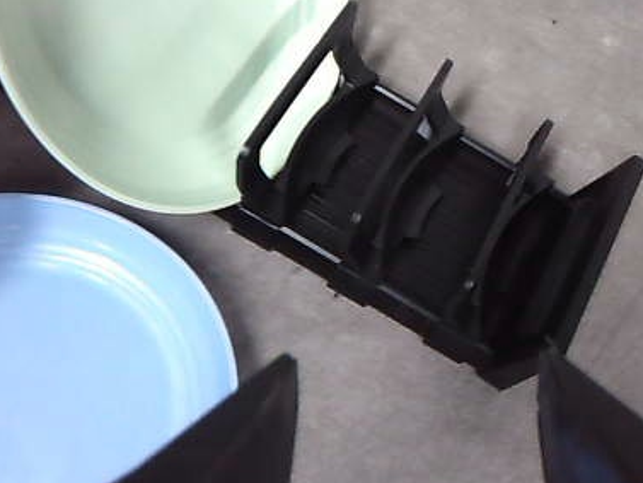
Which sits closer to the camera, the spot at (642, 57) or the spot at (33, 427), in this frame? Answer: spot at (33, 427)
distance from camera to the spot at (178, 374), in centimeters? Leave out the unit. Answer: 37.4
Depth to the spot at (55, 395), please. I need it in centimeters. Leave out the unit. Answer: 36.6
